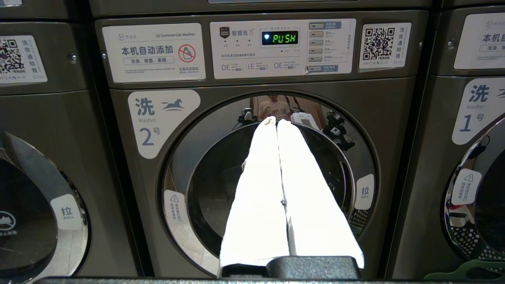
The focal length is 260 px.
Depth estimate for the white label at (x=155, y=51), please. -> Around 49.5 centimeters
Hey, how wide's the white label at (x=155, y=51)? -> Around 10.3 centimeters
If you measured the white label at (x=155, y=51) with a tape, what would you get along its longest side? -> Around 18.6 centimeters
